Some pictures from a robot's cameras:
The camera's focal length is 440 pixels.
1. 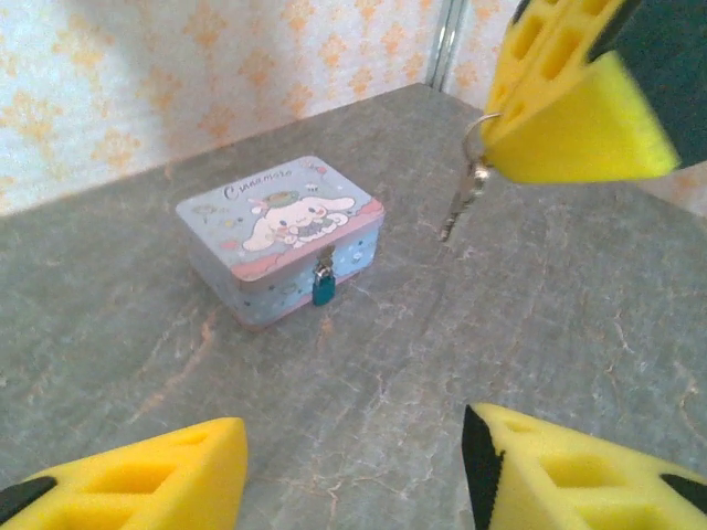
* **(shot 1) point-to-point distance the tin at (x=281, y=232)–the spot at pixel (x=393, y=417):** 19.2 cm
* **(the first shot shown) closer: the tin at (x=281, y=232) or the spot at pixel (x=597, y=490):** the spot at pixel (x=597, y=490)
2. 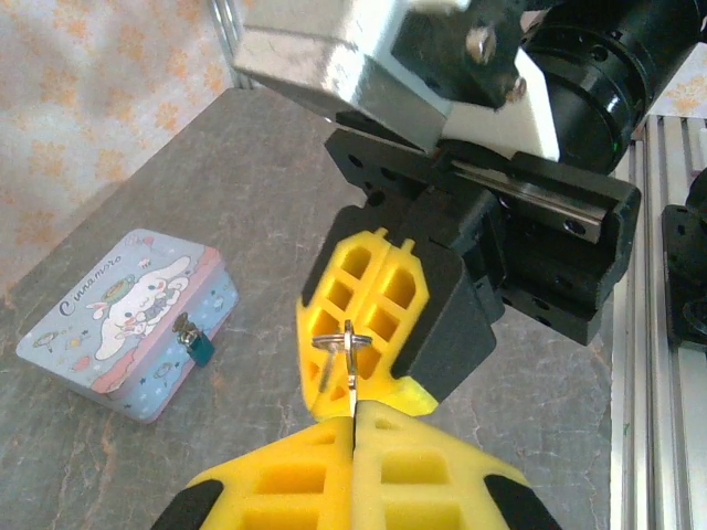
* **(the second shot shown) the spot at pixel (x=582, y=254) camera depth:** 12.6 cm
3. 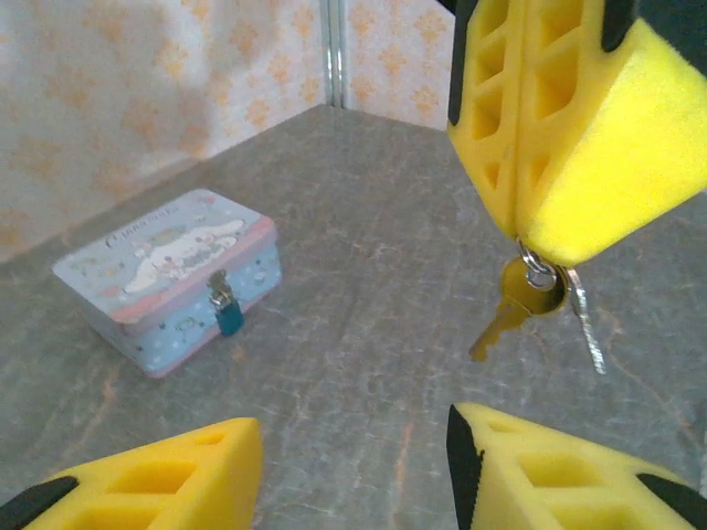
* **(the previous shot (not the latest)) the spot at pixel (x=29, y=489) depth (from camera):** 38.8 cm
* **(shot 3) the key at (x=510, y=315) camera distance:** 9.3 cm
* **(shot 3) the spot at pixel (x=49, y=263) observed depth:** 51.8 cm
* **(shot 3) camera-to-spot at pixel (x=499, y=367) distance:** 38.2 cm
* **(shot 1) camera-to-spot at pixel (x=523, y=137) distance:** 10.4 cm
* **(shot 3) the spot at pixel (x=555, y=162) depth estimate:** 7.6 cm
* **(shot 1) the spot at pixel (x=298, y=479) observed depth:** 32.3 cm
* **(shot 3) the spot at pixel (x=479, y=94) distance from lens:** 10.0 cm
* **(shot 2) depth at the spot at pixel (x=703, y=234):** 43.4 cm
